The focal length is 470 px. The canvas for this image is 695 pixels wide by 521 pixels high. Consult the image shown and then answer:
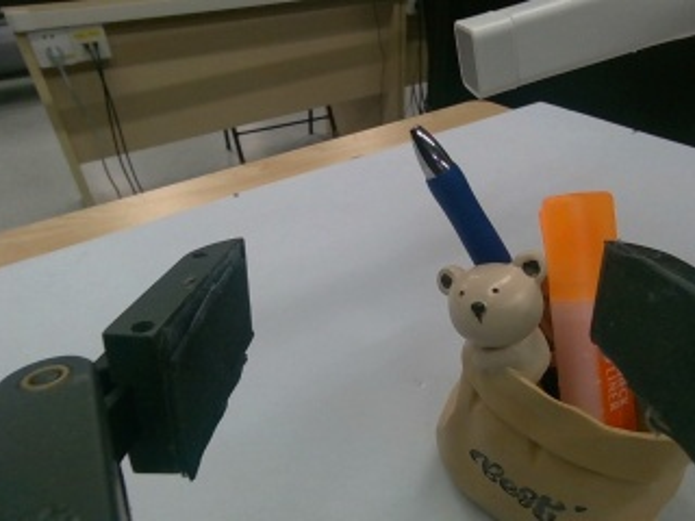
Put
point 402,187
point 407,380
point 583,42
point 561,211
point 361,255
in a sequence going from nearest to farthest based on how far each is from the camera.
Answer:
point 583,42 → point 561,211 → point 407,380 → point 361,255 → point 402,187

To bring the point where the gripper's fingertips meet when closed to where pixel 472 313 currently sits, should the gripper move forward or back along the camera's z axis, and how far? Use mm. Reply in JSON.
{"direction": "forward", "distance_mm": 24}

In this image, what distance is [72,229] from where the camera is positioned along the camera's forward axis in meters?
0.421

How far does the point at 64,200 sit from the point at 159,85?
2.931 feet

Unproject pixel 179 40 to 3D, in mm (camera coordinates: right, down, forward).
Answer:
(-482, -633, 1376)

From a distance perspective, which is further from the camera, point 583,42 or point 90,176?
point 90,176

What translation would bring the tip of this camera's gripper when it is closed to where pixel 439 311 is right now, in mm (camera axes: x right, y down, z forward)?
(39, 28, 165)

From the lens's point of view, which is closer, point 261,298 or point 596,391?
point 596,391

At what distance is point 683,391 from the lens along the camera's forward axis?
6.5 centimetres

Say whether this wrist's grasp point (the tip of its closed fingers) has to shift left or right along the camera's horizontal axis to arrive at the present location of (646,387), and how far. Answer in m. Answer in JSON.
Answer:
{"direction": "right", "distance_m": 0.032}

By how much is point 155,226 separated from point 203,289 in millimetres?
328

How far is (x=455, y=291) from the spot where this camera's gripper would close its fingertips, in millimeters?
36

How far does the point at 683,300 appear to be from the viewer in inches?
2.51

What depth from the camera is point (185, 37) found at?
1.383 meters

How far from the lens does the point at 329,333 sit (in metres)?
0.267

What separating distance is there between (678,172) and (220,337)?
0.461 m

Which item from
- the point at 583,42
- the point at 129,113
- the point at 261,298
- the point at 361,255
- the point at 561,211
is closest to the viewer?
the point at 583,42

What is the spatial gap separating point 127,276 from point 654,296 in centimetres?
32.1

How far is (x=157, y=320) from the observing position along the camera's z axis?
65 mm

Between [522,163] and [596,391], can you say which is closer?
[596,391]

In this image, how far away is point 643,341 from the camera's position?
0.073 metres

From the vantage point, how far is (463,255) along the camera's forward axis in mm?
321

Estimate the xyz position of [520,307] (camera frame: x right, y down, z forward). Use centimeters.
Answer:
(4.9, 1.3, 13.1)

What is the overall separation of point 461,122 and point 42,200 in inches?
78.65

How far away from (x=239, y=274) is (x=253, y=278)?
0.231m

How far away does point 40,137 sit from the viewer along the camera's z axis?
2668 mm

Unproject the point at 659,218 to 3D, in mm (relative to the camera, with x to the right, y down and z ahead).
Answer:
(237, -32, 344)
